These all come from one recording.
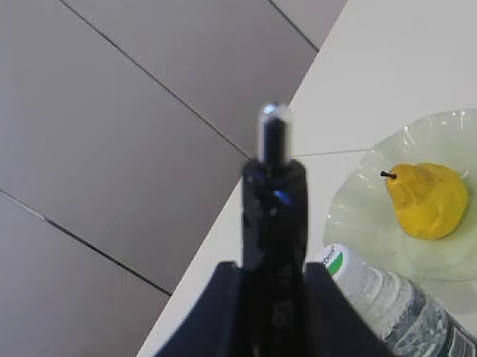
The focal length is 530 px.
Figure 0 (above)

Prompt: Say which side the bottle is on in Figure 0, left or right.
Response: right

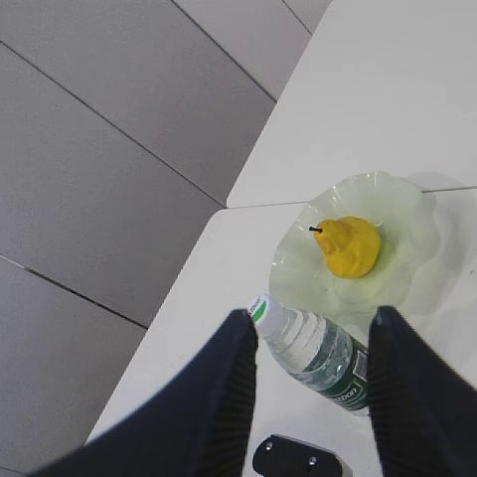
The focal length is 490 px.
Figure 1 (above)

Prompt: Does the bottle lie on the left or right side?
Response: right

